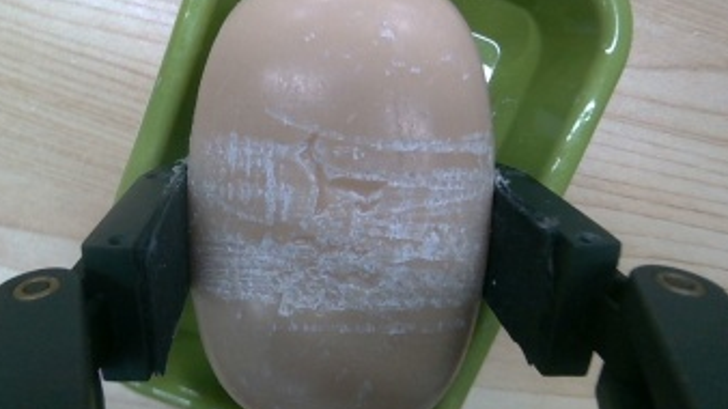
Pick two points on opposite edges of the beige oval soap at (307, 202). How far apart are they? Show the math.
Physical size ≈ 5.1 cm
Edges: (190, 202), (490, 202)
Size in the image = 490 − 190 = 300 px
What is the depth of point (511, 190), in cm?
8.2
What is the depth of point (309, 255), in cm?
7.4
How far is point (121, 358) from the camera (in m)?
0.07
